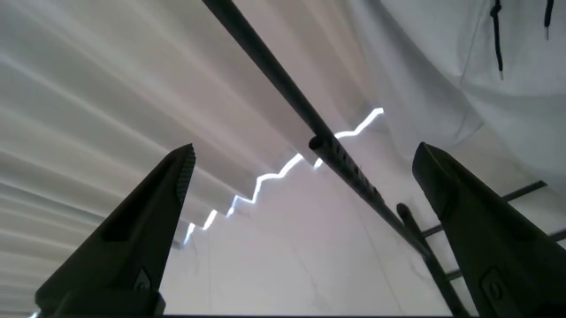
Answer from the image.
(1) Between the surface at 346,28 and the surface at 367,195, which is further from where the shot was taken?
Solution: surface at 346,28
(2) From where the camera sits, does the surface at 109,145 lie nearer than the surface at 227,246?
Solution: yes
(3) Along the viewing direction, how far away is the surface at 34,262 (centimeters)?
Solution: 149.2
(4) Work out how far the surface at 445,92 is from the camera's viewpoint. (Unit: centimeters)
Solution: 52.3
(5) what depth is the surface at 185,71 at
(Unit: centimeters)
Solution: 96.7
